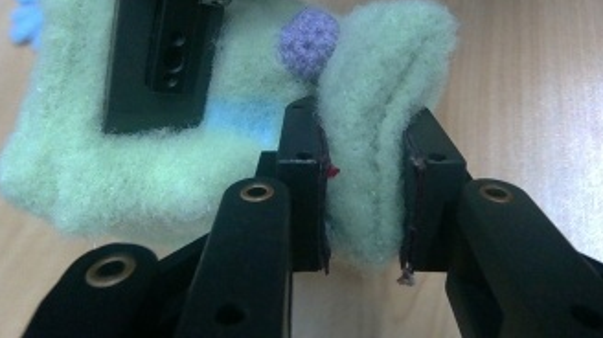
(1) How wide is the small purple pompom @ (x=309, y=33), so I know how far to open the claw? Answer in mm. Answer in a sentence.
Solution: That'd be about 14 mm.
